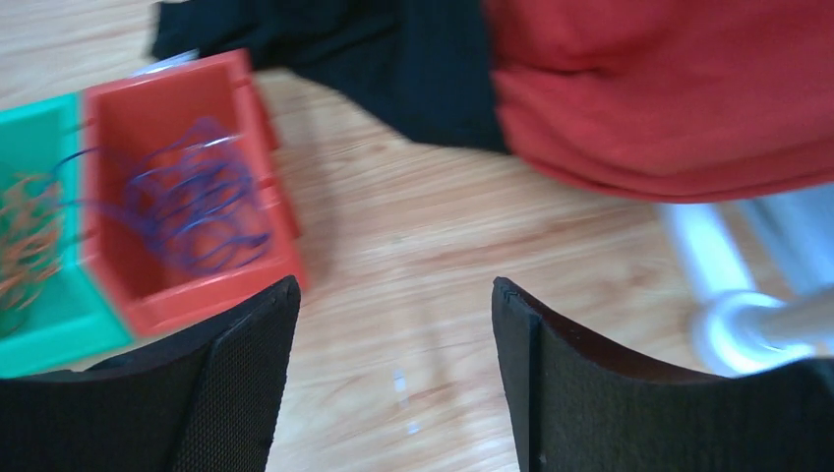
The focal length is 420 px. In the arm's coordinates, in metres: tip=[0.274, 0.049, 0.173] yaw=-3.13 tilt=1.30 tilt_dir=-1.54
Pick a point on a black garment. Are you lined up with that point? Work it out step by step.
Black garment: pixel (357, 51)
Going straight down, the gripper lands at: (418, 358)
Offset right in the picture ≈ -0.055 m
Offset up in the picture ≈ 0.269 m
Picture right, in the arm's axes = (cos(yaw), sin(yaw)) = (cos(-3.13), sin(-3.13)) = (-1.000, -0.012)
Picture up, in the arm's axes = (-sin(yaw), cos(yaw)) = (0.012, -1.000)
Move = offset right × picture right + offset up × picture up = -0.055 × (-1.000, -0.012) + 0.269 × (0.012, -1.000) = (0.058, -0.268) m
Goal = tip + move = (0.274, 0.049) + (0.058, -0.268) = (0.332, -0.219) m
Length of the move = √(0.058² + (-0.268)²) = 0.274 m
Lined up (within 0.02 m)? 0.274 ≥ 0.02, so no
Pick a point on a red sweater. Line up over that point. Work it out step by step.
Red sweater: pixel (667, 93)
Going straight down, the gripper lands at: (418, 358)
Offset right in the picture ≈ 0.178 m
Offset up in the picture ≈ 0.167 m
Picture right, in the arm's axes = (cos(yaw), sin(yaw)) = (cos(-3.13), sin(-3.13)) = (-1.000, -0.012)
Picture up, in the arm's axes = (-sin(yaw), cos(yaw)) = (0.012, -1.000)
Move = offset right × picture right + offset up × picture up = 0.178 × (-1.000, -0.012) + 0.167 × (0.012, -1.000) = (-0.176, -0.169) m
Goal = tip + move = (0.274, 0.049) + (-0.176, -0.169) = (0.098, -0.120) m
Length of the move = √((-0.176)² + (-0.169)²) = 0.244 m
Lined up already (within 0.02 m)? 0.244 ≥ 0.02, so no
